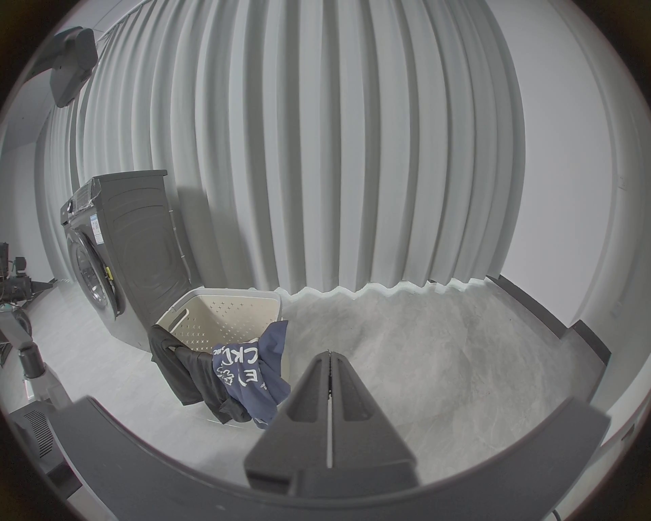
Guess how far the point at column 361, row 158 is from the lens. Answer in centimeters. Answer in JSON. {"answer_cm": 78.3}
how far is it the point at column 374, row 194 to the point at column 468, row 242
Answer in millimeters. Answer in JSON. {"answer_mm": 754}
